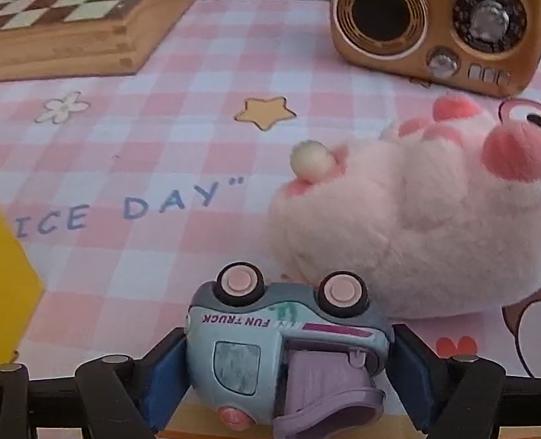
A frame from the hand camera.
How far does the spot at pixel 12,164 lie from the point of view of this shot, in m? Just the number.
0.271
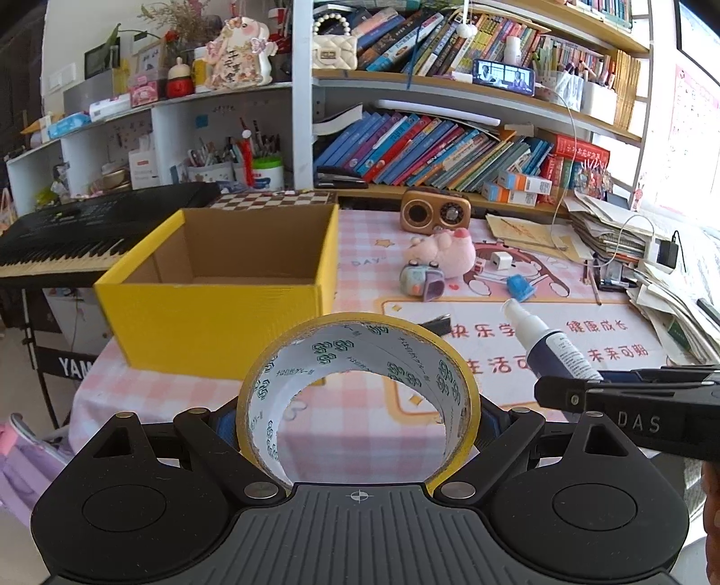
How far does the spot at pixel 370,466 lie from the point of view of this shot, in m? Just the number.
0.315
